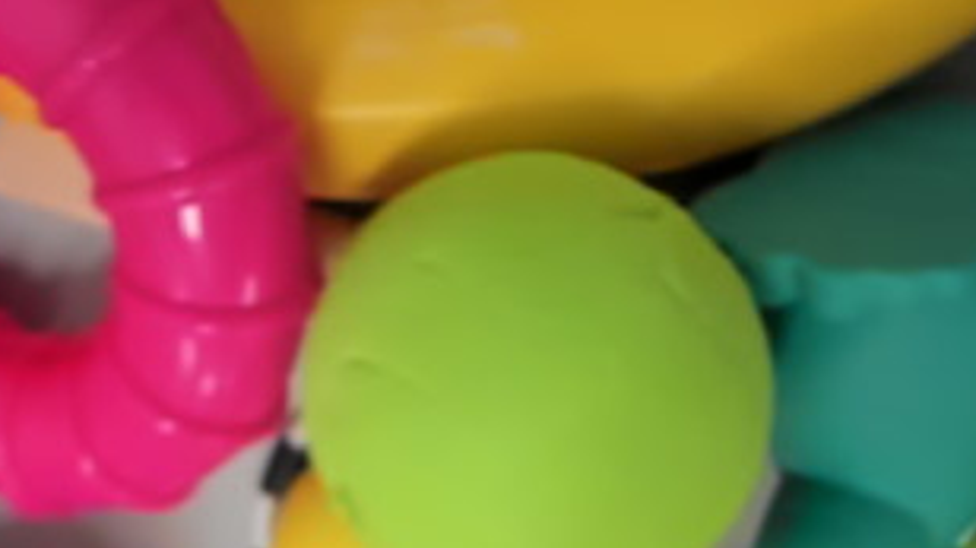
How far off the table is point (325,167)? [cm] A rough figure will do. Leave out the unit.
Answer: 3
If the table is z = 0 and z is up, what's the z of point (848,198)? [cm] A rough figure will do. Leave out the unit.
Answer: 4
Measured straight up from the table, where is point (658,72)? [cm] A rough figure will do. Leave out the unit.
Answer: 4
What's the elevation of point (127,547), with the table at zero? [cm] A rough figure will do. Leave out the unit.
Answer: 0
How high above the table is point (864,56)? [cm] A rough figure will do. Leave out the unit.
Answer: 3
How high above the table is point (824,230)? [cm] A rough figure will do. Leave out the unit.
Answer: 5
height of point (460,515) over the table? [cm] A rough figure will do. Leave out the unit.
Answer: 7
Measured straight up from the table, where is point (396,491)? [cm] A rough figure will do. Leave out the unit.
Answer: 7
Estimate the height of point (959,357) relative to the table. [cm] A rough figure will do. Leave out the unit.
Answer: 5
